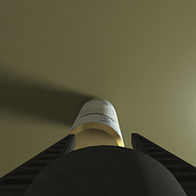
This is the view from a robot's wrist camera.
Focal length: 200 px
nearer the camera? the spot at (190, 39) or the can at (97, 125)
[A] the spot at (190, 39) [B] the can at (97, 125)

B

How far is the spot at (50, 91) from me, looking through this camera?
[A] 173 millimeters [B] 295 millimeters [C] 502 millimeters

B

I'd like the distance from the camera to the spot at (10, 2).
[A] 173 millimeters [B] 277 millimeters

B

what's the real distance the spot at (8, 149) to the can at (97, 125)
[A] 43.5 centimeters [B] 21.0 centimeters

B

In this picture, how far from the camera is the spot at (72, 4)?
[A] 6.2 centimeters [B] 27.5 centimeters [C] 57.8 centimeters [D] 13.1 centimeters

B

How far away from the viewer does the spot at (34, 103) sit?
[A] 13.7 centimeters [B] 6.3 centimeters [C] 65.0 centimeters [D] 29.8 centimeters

D

